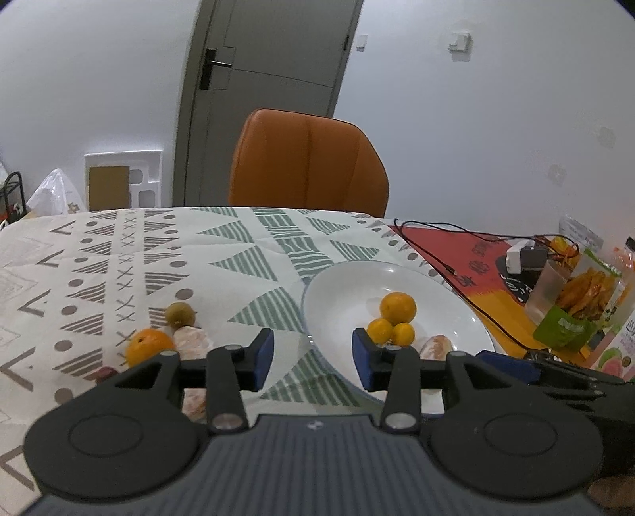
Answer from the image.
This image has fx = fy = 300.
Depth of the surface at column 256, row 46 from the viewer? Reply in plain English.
Maybe 1231 mm.
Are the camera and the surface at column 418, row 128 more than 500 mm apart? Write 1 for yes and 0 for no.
1
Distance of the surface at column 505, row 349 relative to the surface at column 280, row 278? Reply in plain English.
314 mm
